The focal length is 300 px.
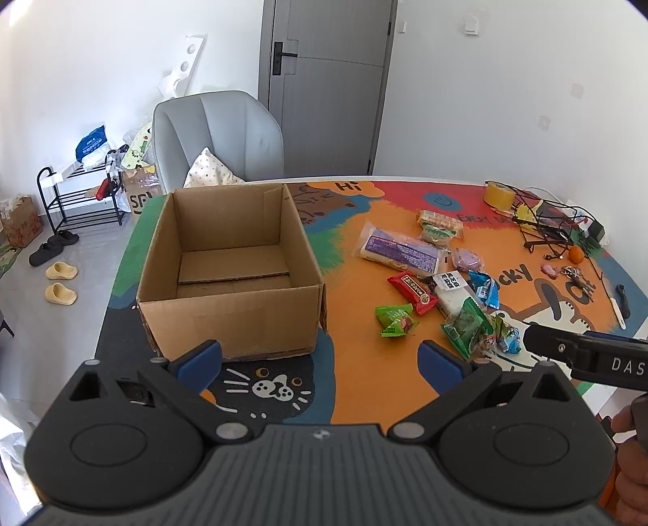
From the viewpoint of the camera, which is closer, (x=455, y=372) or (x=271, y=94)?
(x=455, y=372)

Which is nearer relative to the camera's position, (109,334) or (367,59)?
(109,334)

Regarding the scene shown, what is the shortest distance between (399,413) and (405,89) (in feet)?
6.099

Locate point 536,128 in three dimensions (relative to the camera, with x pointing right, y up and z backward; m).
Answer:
(0.778, 0.515, -0.781)

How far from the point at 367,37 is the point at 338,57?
0.258 m

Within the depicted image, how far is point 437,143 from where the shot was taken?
1.387 m

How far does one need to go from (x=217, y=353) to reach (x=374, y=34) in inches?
83.52

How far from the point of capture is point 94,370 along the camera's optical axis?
72mm

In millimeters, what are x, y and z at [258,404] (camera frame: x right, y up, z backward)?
(-55, -119, -247)

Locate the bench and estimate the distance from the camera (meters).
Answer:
[352, 372], 0.283 meters

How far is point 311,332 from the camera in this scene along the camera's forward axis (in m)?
0.257

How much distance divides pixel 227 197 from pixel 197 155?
59.9cm

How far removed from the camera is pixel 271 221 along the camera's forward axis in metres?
0.397

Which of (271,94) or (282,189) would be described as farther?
(271,94)

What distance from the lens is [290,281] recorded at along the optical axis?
1.203ft

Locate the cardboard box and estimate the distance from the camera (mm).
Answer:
(231, 283), 354 mm

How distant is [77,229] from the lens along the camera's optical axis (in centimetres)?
161.6

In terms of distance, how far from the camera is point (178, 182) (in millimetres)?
763

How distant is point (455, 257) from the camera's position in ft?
1.377
